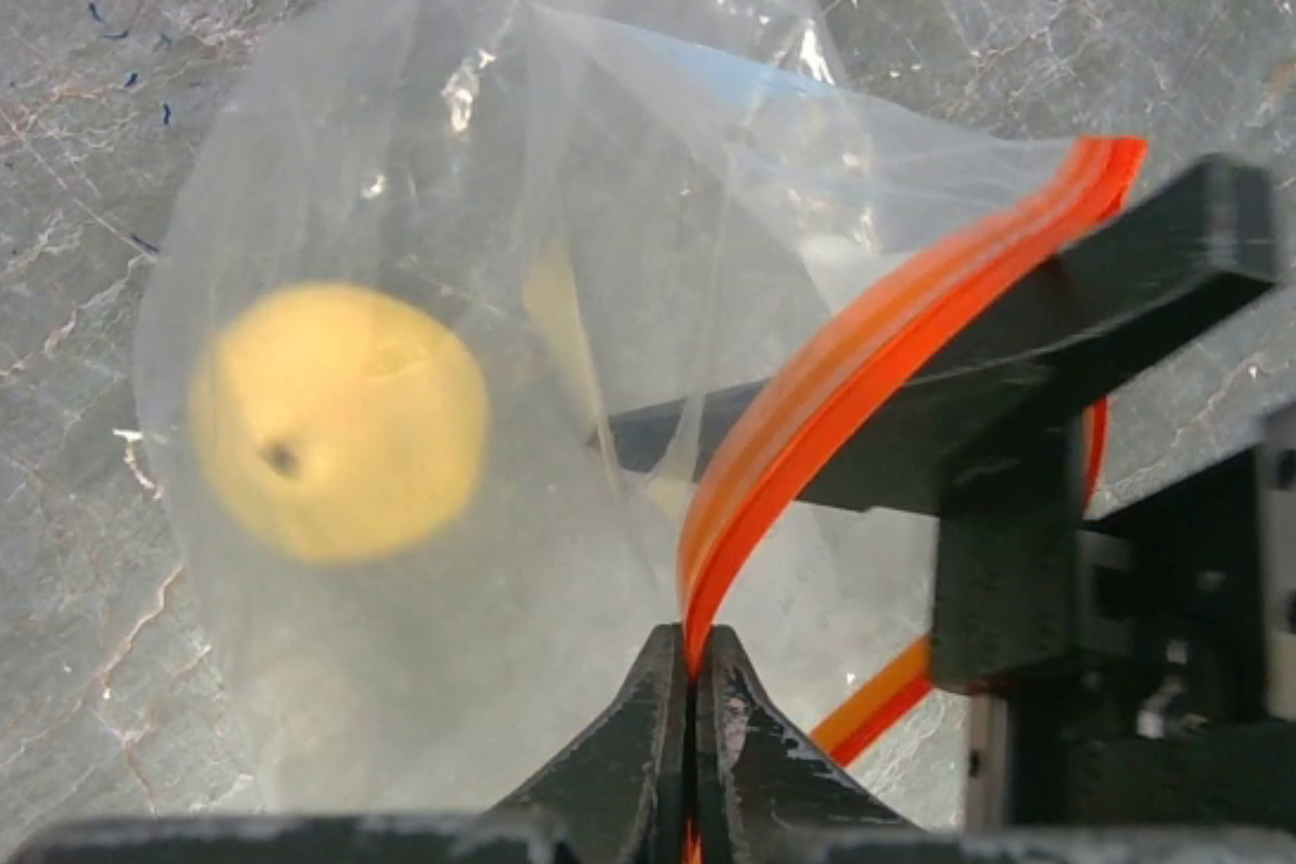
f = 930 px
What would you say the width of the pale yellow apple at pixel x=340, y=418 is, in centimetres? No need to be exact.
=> 10 cm
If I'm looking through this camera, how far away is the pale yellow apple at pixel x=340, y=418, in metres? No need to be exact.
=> 0.32 m
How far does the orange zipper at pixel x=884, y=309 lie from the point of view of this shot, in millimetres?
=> 129 mm
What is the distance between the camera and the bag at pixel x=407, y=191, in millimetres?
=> 320 mm
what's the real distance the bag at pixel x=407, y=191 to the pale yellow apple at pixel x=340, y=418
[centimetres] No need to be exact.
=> 8 cm
